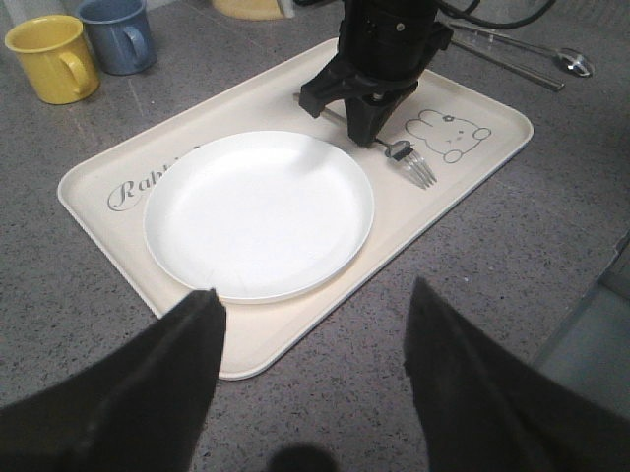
Ignore everything else; how wide is the white plate at pixel <259, 215>?
18.0 centimeters.

Work out which of the tray at pixel <467, 133> and the white plate at pixel <259, 215> is closer to the camera.
The white plate.

How far back from the lens is the fork at pixel <401, 151>?
43.5 centimeters.

